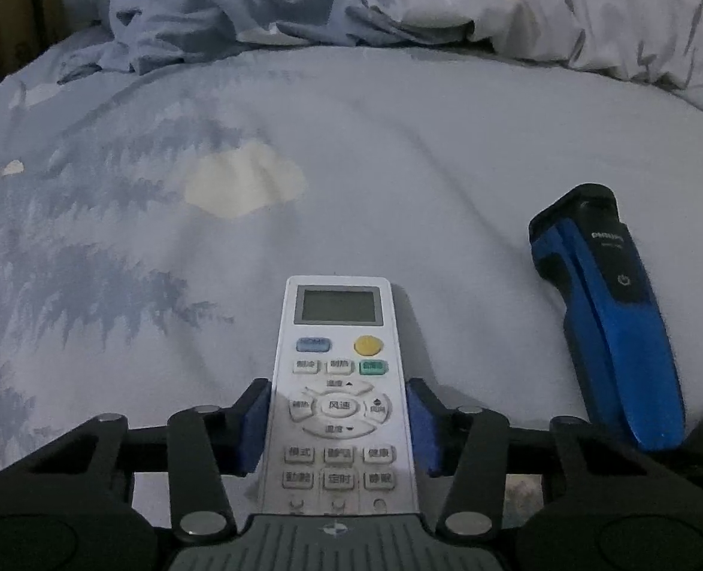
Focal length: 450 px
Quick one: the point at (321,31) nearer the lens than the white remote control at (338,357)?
No
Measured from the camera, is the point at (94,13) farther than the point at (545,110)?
Yes
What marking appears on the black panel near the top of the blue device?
A Philips logo and a power symbol
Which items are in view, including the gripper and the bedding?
Remote control, blue Philips device, bedding, black gripper
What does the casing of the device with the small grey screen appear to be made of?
White plastic
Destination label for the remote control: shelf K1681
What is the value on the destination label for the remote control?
K1681
